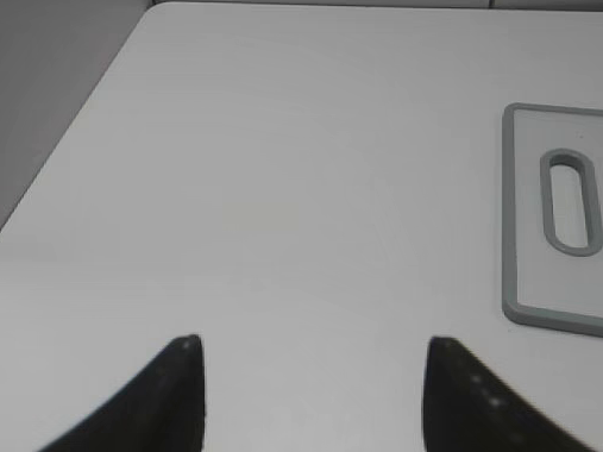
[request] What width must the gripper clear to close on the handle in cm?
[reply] 4 cm
